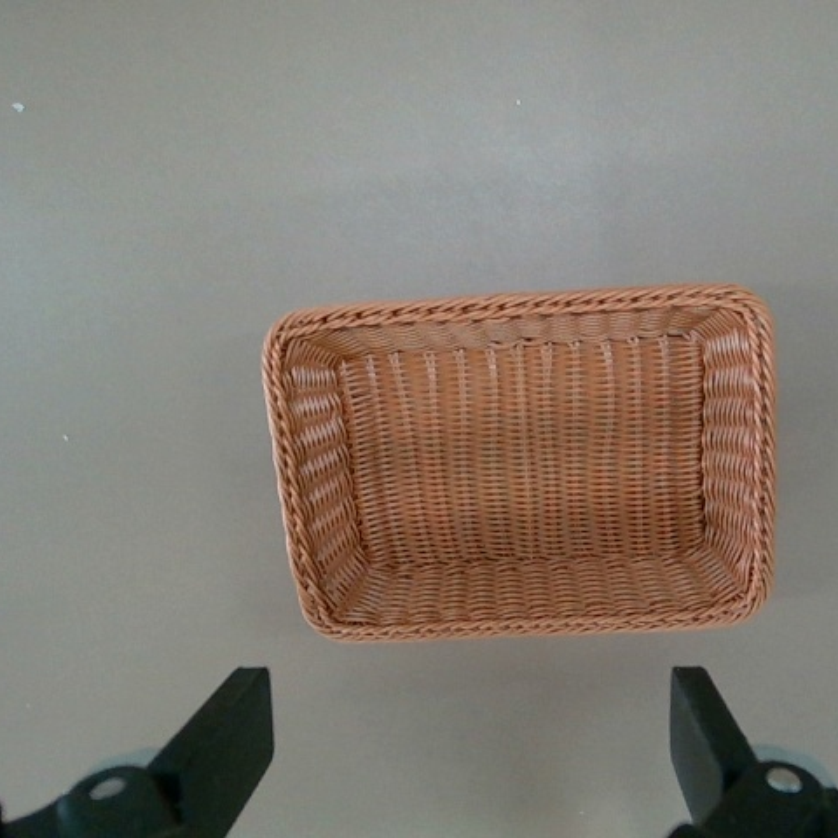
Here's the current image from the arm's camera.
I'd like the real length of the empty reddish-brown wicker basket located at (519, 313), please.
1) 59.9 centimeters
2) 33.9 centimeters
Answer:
2) 33.9 centimeters
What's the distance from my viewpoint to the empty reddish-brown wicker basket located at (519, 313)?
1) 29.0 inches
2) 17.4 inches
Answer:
2) 17.4 inches
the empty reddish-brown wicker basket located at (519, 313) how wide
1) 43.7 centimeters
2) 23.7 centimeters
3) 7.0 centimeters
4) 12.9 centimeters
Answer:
2) 23.7 centimeters
